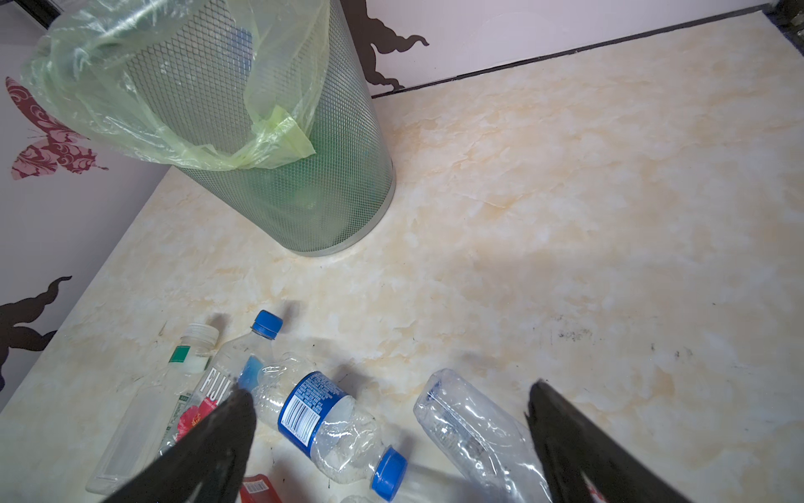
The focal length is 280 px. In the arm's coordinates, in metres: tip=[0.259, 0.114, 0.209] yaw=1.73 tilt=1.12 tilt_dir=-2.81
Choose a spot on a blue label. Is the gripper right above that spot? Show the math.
Blue label: at (316, 393)
Where the gripper would land: (457, 431)
Gap right in the image ≈ -0.119 m
Gap up in the image ≈ 0.029 m
Image right, in the arm's axes = (cos(yaw), sin(yaw)) = (cos(1.73), sin(1.73)) = (-0.159, 0.987)
Image up, in the arm's axes = (-sin(yaw), cos(yaw)) = (-0.987, -0.159)
Move = gap right × image right + gap up × image up = -0.119 × (-0.159, 0.987) + 0.029 × (-0.987, -0.159) = (-0.010, -0.122) m
Target = tip + move = (0.259, 0.114) + (-0.010, -0.122) = (0.249, -0.008) m
Distance to move = √((-0.010)² + (-0.122)²) = 0.122 m
Lined up (within 0.02 m)? 0.122 ≥ 0.02, so no
